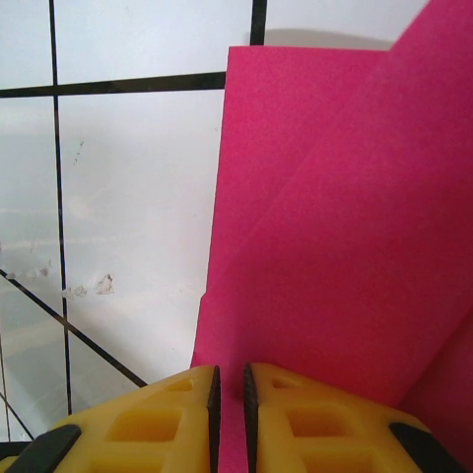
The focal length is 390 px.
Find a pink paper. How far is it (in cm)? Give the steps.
Position in the image: (412, 199)
Edge pixels: (295, 173), (471, 305)
Size in pixels = sqrt((471 - 295)**2 + (305 - 173)**2) = 220 px
Real size ~ 3.6 cm
Distance from the camera = focal length * real size / size in pixels = 390 * 3.6 / 220 = 6.4 cm
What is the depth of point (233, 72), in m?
0.083
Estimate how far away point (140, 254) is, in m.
0.127
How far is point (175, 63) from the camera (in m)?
0.102
